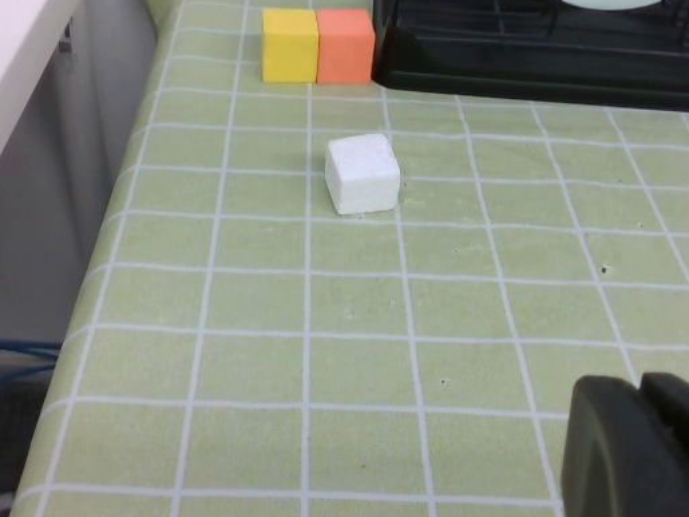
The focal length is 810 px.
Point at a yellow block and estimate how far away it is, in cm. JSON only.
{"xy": [289, 44], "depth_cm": 53.2}
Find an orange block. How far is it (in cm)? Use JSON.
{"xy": [345, 44], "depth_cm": 53.5}
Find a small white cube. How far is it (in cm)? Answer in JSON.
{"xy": [363, 173], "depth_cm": 43.6}
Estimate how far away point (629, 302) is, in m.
0.414
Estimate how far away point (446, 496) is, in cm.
32.4
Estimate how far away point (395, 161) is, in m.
0.444
